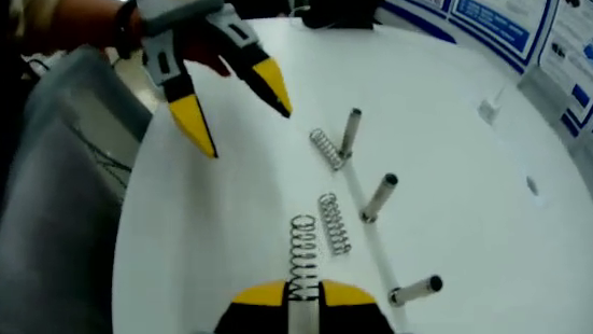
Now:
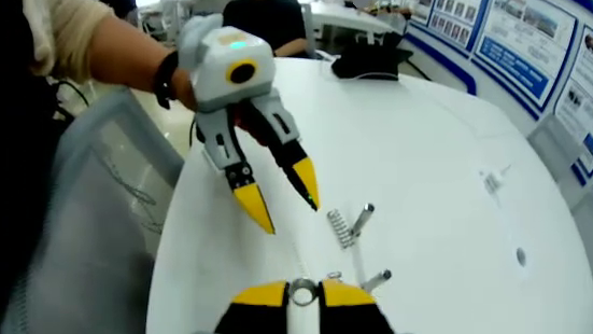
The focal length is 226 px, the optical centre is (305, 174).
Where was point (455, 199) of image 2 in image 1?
[451, 124]
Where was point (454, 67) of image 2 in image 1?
[432, 27]
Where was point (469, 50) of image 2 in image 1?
[446, 10]
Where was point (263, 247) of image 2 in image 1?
[238, 179]
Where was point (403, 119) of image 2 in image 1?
[382, 57]
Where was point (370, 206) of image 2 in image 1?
[356, 110]
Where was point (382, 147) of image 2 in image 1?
[363, 78]
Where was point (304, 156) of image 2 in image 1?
[266, 57]
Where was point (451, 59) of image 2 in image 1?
[428, 20]
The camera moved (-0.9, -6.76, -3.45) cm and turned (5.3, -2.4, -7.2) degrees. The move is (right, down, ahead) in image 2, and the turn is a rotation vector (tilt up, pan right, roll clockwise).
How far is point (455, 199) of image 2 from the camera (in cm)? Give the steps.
Same point in image 1: (451, 124)
Lens distortion: too large to triangulate
Depth: about 33.8 cm
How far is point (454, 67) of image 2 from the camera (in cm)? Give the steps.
Same point in image 1: (432, 27)
Lens distortion: too large to triangulate
Depth: about 226.9 cm
